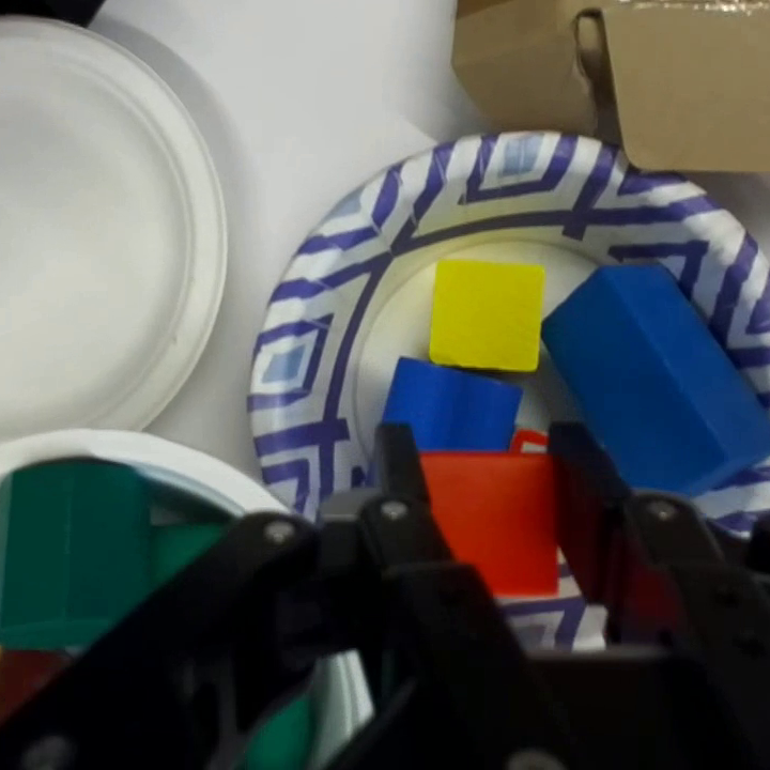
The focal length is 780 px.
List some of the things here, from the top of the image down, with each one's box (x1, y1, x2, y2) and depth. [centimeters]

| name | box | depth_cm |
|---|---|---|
| yellow cube | [429, 260, 544, 372] | 21.9 |
| blue block | [382, 357, 522, 451] | 21.6 |

